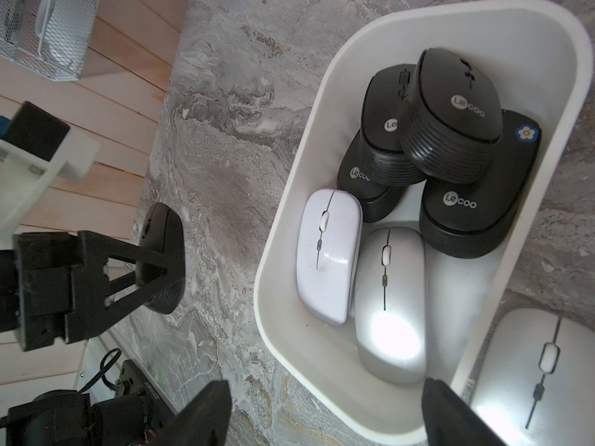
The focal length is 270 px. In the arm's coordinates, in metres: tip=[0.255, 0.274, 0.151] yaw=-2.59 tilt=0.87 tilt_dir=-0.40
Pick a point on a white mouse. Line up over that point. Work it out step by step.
White mouse: pixel (331, 223)
Going straight down, the gripper lands at: (425, 347)
Error right in the picture ≈ -0.061 m
Error up in the picture ≈ 0.087 m
Picture right, in the arm's axes = (cos(yaw), sin(yaw)) = (cos(-2.59), sin(-2.59)) = (-0.852, -0.524)
Picture up, in the arm's axes = (-sin(yaw), cos(yaw)) = (0.524, -0.852)
Move = error right × picture right + error up × picture up = -0.061 × (-0.852, -0.524) + 0.087 × (0.524, -0.852) = (0.098, -0.042) m
Target = tip + move = (0.255, 0.274) + (0.098, -0.042) = (0.353, 0.232) m
Distance to move = √(0.098² + (-0.042)²) = 0.107 m
Already lined up (within 0.02 m)? 0.107 ≥ 0.02, so no
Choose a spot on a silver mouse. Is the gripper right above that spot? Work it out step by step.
Silver mouse: pixel (390, 319)
Going straight down, the gripper lands at: (425, 347)
Error right in the picture ≈ -0.024 m
Error up in the picture ≈ 0.017 m
Picture right, in the arm's axes = (cos(yaw), sin(yaw)) = (cos(-2.59), sin(-2.59)) = (-0.852, -0.524)
Picture up, in the arm's axes = (-sin(yaw), cos(yaw)) = (0.524, -0.852)
Move = error right × picture right + error up × picture up = -0.024 × (-0.852, -0.524) + 0.017 × (0.524, -0.852) = (0.029, -0.002) m
Target = tip + move = (0.255, 0.274) + (0.029, -0.002) = (0.284, 0.272) m
Distance to move = √(0.029² + (-0.002)²) = 0.029 m
Lined up (within 0.02 m)? 0.029 ≥ 0.02, so no
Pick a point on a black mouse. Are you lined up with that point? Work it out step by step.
Black mouse: pixel (450, 120)
Going straight down, the gripper lands at: (425, 347)
Error right in the picture ≈ 0.036 m
Error up in the picture ≈ 0.118 m
Picture right, in the arm's axes = (cos(yaw), sin(yaw)) = (cos(-2.59), sin(-2.59)) = (-0.852, -0.524)
Picture up, in the arm's axes = (-sin(yaw), cos(yaw)) = (0.524, -0.852)
Move = error right × picture right + error up × picture up = 0.036 × (-0.852, -0.524) + 0.118 × (0.524, -0.852) = (0.031, -0.119) m
Target = tip + move = (0.255, 0.274) + (0.031, -0.119) = (0.286, 0.155) m
Distance to move = √(0.031² + (-0.119)²) = 0.123 m
Lined up (within 0.02 m)? 0.123 ≥ 0.02, so no
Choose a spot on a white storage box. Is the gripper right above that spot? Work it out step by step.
White storage box: pixel (525, 41)
Going straight down, the gripper lands at: (425, 347)
Error right in the picture ≈ 0.076 m
Error up in the picture ≈ 0.165 m
Picture right, in the arm's axes = (cos(yaw), sin(yaw)) = (cos(-2.59), sin(-2.59)) = (-0.852, -0.524)
Picture up, in the arm's axes = (-sin(yaw), cos(yaw)) = (0.524, -0.852)
Move = error right × picture right + error up × picture up = 0.076 × (-0.852, -0.524) + 0.165 × (0.524, -0.852) = (0.022, -0.180) m
Target = tip + move = (0.255, 0.274) + (0.022, -0.180) = (0.277, 0.094) m
Distance to move = √(0.022² + (-0.180)²) = 0.181 m
Lined up (within 0.02 m)? 0.181 ≥ 0.02, so no
